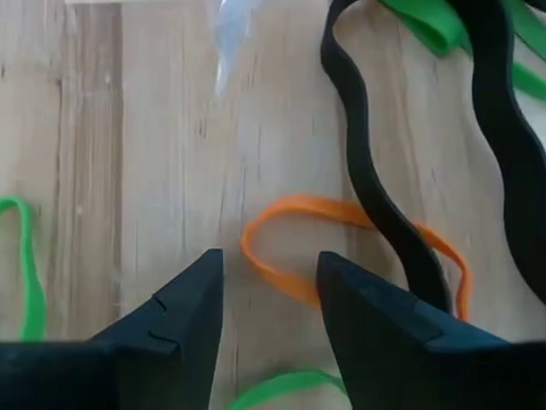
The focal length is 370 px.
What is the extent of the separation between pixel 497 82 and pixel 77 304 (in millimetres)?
142

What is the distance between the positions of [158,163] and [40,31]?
0.194 feet

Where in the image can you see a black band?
(375, 194)

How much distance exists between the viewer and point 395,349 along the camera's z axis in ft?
0.22

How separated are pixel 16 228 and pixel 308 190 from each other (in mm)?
89

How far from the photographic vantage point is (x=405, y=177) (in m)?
0.12

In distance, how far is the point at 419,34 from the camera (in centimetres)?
12.4

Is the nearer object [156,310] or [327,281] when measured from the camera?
[156,310]

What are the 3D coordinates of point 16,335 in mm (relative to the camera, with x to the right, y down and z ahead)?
(-75, 38, 100)

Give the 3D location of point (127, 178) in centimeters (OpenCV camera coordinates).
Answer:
(-4.5, -0.8, 11.0)

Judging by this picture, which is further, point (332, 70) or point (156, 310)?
point (332, 70)

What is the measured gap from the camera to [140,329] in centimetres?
6.0

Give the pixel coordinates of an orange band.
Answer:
(330, 245)

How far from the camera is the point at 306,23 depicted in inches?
4.79

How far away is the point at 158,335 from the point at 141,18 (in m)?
0.10

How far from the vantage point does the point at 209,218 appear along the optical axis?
0.362 feet

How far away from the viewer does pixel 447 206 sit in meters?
0.12

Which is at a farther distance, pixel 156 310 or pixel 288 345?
pixel 288 345

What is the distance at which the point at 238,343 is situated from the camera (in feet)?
0.35
